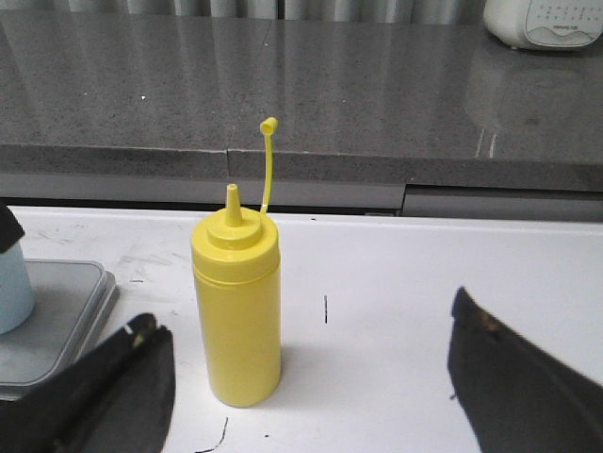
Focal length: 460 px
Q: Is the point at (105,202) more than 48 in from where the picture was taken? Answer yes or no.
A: No
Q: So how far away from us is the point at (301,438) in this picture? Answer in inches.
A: 14.6 in
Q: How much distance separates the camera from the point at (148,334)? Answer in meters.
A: 0.088 m
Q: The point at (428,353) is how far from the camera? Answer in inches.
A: 17.3 in
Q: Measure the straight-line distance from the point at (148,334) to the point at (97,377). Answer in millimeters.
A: 15 mm
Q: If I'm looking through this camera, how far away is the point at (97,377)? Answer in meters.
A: 0.074 m
